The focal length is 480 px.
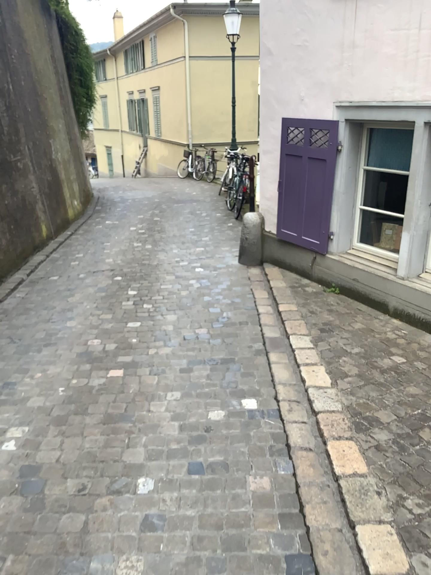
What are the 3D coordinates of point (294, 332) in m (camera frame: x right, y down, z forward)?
(0.58, 0.37, 3.50)

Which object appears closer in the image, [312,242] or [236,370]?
[236,370]

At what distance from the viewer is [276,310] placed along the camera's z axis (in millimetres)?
3949

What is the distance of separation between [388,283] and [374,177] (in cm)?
93

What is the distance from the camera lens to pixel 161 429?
2463 millimetres

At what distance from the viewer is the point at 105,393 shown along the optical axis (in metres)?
2.81

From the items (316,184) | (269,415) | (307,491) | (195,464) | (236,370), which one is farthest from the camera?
(316,184)

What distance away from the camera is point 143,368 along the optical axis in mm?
3104

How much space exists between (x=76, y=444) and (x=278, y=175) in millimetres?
3217

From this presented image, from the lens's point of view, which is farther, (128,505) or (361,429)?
(361,429)

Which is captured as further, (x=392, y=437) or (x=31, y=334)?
(x=31, y=334)

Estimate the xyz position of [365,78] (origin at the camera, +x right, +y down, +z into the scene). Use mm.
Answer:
(1128, -1509, 3590)

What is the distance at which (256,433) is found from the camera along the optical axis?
7.93ft

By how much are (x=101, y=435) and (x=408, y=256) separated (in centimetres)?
266

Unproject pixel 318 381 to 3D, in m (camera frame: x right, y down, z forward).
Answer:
(0.61, 0.59, 2.81)

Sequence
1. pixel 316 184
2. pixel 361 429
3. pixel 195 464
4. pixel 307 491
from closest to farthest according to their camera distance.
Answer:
pixel 307 491 < pixel 195 464 < pixel 361 429 < pixel 316 184

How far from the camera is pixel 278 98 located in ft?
15.2

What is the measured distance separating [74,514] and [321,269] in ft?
10.3

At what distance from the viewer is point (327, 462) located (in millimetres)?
2180

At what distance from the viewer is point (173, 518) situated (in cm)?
190

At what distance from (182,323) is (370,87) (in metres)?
2.27

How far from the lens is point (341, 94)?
3.82m

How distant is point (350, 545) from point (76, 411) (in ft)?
5.07
